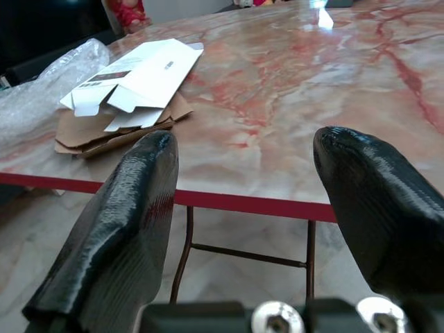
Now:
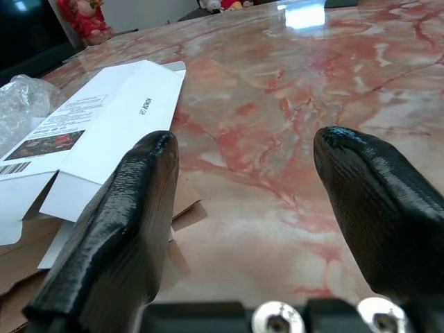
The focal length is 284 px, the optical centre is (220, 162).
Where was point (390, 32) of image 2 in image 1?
[359, 28]
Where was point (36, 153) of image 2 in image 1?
[104, 79]
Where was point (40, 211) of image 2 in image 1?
[108, 102]
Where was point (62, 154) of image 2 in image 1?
[118, 79]
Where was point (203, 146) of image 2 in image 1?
[203, 91]
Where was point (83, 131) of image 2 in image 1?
[130, 71]
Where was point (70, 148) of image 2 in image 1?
[123, 77]
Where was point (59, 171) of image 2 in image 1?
[118, 84]
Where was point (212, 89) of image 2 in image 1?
[218, 61]
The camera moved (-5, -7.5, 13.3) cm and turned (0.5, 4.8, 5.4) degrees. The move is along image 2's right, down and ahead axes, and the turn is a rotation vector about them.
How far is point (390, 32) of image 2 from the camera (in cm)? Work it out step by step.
In image 1: (359, 28)
Lens distortion: small
Corrected for the turn = (359, 28) rotated by (-0.5, -4.8, -5.4) degrees = (318, 25)
Parallax in x = 318 - 390 = -72 px
Pixels from centre = 318 - 220 = 98 px
Depth = (focal length × move right - pixels from centre × move ahead) / parallax = (284 × (-5) - 98 × 13.3) / (-72) = (-1420 - 1303.4) / (-72) = -2723.4 / (-72) = 37.8 cm
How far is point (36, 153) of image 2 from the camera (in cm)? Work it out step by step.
In image 1: (104, 79)
Lens distortion: small
Corrected for the turn = (104, 79) rotated by (-0.5, -4.8, -5.4) degrees = (68, 91)
Parallax in y = 91 - 153 = -62 px
Pixels from centre = 91 - 162 = -71 px
Depth = (focal length × move down - pixels from centre × move ahead) / parallax = (284 × (-7.5) - (-71) × 13.3) / (-62) = (-2130 - (-944.3)) / (-62) = -1185.7 / (-62) = 19.1 cm
